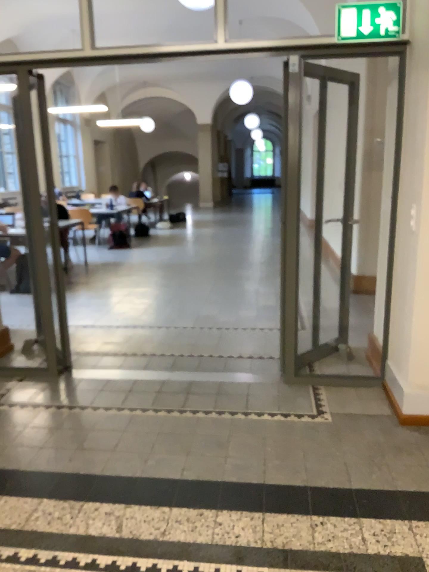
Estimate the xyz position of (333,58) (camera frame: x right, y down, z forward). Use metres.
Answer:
(0.72, -1.34, 2.89)

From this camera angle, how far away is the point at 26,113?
10.4 feet

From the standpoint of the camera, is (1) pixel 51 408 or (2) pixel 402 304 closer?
(2) pixel 402 304

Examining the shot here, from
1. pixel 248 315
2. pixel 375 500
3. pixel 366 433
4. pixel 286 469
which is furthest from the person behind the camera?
pixel 248 315

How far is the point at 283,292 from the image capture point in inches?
129

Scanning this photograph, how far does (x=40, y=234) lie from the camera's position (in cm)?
335

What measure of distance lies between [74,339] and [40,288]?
0.90m

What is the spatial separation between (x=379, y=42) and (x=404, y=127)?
51 cm

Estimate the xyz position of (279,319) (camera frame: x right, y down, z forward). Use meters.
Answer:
(0.46, 0.28, 3.38)

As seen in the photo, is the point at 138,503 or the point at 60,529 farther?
the point at 138,503

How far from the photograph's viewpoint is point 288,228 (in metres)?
3.18

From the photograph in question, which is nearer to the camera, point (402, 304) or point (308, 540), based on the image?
point (308, 540)

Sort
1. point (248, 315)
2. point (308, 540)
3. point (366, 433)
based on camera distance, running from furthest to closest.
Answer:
1. point (248, 315)
2. point (366, 433)
3. point (308, 540)

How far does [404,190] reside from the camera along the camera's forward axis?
2855mm

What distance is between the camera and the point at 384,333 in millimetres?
3264

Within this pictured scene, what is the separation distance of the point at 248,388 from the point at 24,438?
143cm

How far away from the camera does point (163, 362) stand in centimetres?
377

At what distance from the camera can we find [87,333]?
14.4ft

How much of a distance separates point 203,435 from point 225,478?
414mm

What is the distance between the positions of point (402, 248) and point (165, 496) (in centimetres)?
191

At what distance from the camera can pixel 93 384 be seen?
3385 mm

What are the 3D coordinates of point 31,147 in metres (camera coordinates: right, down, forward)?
(-1.22, -0.89, 3.21)

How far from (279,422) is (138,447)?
835 millimetres
